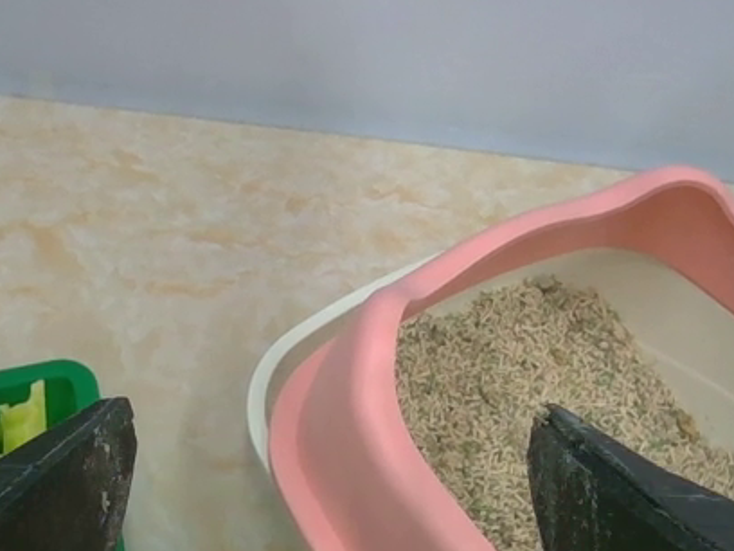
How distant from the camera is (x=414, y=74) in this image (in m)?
0.620

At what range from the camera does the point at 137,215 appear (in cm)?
54.5

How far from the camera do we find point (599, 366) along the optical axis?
47.3 cm

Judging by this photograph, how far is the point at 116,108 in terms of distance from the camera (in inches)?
24.66

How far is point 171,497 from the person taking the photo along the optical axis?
0.402 metres

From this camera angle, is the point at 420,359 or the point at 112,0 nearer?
the point at 420,359

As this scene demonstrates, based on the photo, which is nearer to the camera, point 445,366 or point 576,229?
point 576,229

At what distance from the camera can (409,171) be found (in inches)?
24.24

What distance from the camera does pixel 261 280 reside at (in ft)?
1.700

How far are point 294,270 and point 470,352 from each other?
0.454ft

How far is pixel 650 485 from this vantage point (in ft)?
0.333

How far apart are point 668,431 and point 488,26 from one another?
1.035ft

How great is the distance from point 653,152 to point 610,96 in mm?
70

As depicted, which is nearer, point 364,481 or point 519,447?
point 364,481

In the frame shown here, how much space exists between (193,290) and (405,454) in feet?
0.884

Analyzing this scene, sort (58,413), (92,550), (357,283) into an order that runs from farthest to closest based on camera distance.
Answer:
1. (357,283)
2. (58,413)
3. (92,550)

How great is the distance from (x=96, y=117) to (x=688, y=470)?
493 mm

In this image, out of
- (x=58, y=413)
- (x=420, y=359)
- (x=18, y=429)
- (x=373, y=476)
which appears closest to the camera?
(x=373, y=476)

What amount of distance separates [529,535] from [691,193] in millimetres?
189

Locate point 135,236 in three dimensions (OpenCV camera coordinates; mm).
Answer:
(-160, -26, 530)

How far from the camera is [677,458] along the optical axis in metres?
0.452

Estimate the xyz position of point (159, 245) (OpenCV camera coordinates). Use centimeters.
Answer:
(-14.3, -2.0, 52.8)

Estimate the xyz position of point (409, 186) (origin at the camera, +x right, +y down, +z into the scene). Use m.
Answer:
(0.031, -0.067, 0.604)
